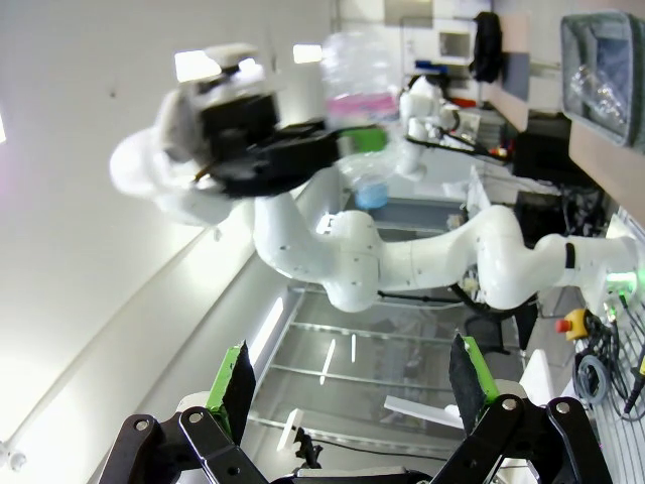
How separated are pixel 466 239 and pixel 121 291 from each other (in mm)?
1555

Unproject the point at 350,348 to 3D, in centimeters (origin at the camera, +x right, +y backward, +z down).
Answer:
(31.9, -379.6, 104.0)

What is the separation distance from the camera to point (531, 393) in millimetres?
929

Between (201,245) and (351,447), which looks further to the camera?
(351,447)

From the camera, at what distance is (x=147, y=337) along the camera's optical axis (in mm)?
1821

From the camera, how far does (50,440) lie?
3.713ft

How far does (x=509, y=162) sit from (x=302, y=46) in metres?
2.843

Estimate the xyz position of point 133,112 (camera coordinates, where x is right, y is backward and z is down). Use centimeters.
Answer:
(-89.8, -154.4, -66.0)

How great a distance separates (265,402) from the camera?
3289mm

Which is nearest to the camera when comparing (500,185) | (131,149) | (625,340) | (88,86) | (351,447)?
(131,149)

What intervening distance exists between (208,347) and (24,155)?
1.789m

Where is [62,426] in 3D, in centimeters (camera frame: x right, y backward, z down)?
(-113.7, -121.5, 78.1)

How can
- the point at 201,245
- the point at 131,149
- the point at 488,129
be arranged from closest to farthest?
the point at 131,149, the point at 488,129, the point at 201,245

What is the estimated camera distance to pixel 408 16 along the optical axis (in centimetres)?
445.5

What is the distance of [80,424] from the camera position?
1.317 metres

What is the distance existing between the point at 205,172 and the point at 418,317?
398.1 centimetres

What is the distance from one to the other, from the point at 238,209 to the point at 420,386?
7.798 feet

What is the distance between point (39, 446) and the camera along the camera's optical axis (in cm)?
106.3

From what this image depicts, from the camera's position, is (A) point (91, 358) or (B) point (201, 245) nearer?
(A) point (91, 358)

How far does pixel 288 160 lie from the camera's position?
0.309 metres

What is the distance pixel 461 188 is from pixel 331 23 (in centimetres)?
328.9

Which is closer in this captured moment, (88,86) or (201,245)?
(88,86)

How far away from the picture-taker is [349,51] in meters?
0.279
